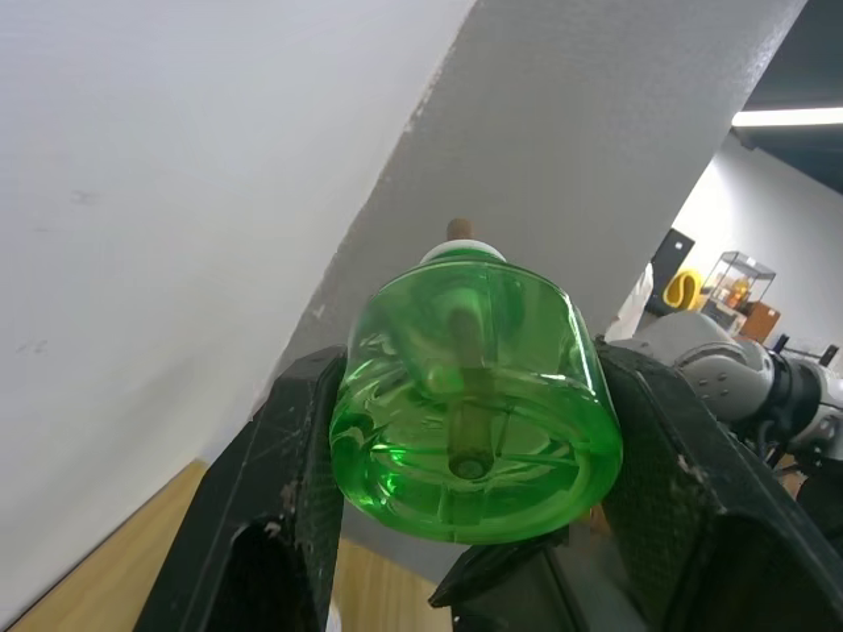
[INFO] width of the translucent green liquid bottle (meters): 0.042
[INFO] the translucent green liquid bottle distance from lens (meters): 0.075
